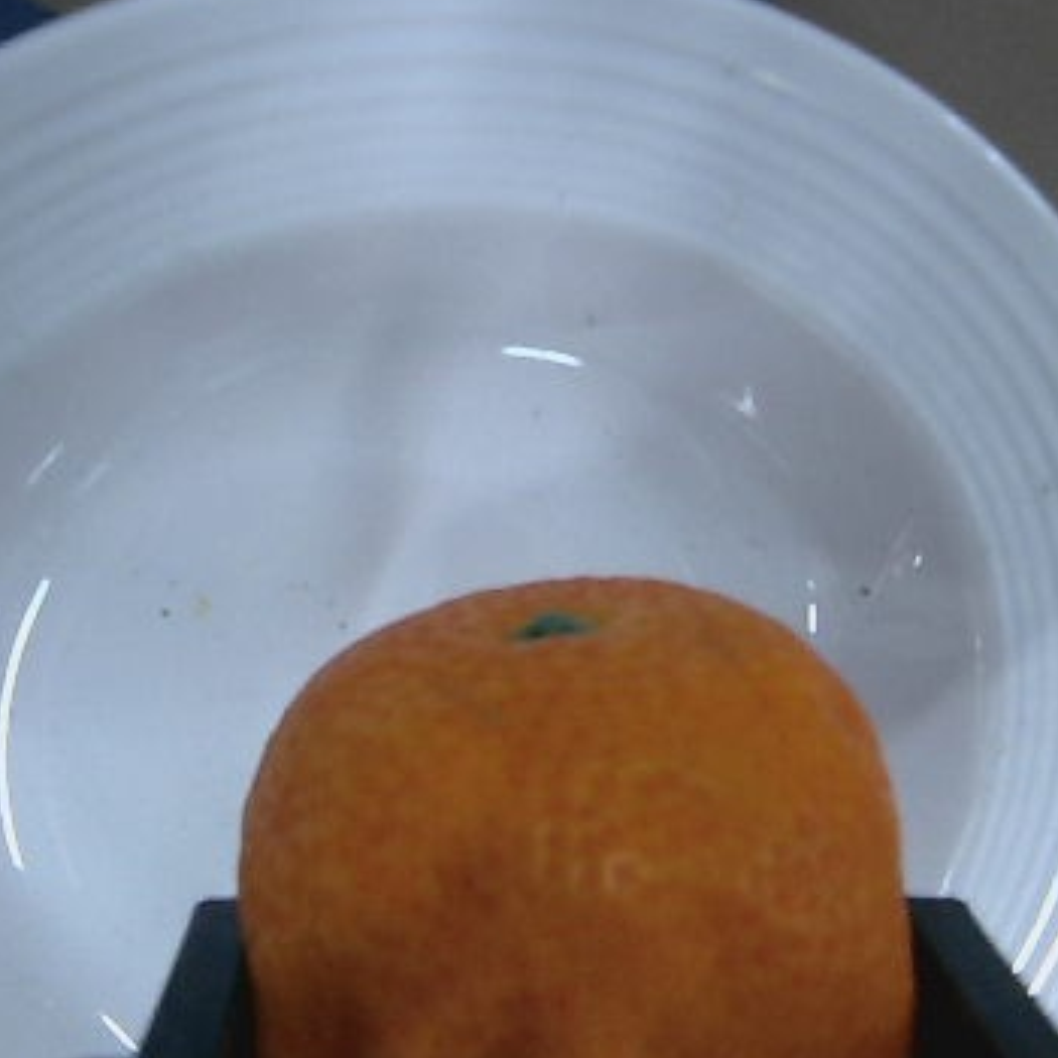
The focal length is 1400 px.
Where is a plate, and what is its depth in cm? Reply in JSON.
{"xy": [294, 300], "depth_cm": 17.3}
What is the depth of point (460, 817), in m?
0.13
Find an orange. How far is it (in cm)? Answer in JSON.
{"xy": [578, 926], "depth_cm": 12.7}
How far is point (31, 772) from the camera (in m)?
0.20
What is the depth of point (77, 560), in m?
0.19
